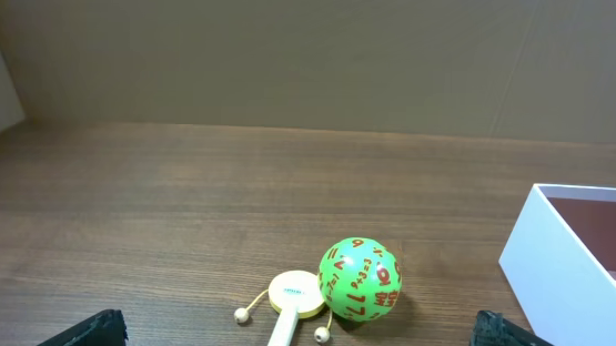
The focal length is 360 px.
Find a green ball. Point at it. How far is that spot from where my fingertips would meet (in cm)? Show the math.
Where the fingertips would meet: at (296, 328), depth ≈ 9.5 cm
Green ball: at (360, 272), depth ≈ 26.2 cm
Ahead = object depth - fingertip depth = 26.2 - 9.5 = 16.7 cm
Right of the fingertips ≈ 4.4 cm
Down from the fingertips ≈ 1.8 cm
Total distance = sqrt(ahead^2 + right^2 + down^2) = sqrt(16.7^2 + 4.4^2 + 1.8^2) = 17.4 cm
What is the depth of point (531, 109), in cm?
57.6
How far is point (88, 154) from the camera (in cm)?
54.2
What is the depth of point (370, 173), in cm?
50.3
